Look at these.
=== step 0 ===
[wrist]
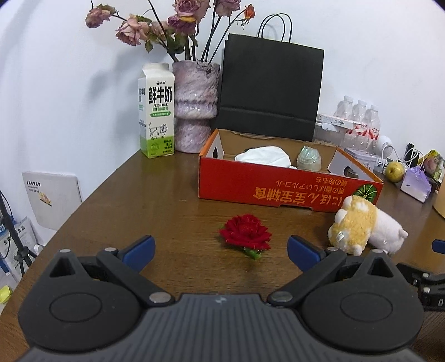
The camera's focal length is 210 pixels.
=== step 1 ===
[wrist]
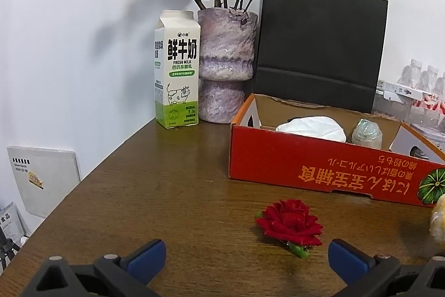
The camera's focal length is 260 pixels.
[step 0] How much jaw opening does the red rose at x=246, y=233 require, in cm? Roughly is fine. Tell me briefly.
Just about 5 centimetres.
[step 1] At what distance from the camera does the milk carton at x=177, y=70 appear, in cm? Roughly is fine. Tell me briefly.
About 43 centimetres.
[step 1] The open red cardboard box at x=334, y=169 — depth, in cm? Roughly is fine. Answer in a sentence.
I'd say 29 centimetres.
